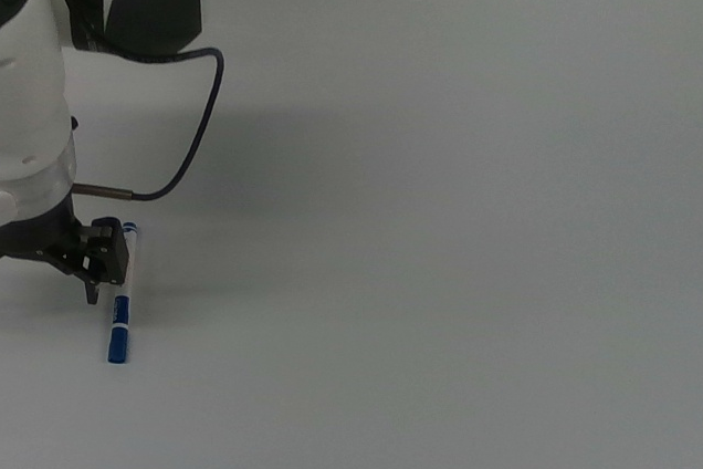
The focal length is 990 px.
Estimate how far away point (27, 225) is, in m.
0.680
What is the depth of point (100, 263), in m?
0.789
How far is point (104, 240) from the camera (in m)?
0.738
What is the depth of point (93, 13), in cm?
60.2
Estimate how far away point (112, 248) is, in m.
0.742
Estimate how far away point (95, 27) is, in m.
0.609
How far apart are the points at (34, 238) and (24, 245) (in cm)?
1.0
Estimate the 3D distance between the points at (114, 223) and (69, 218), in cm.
4.1
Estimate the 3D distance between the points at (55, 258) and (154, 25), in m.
0.216
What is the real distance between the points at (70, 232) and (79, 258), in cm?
4.3
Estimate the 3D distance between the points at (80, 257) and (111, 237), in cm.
4.4
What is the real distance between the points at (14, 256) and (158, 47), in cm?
22.9
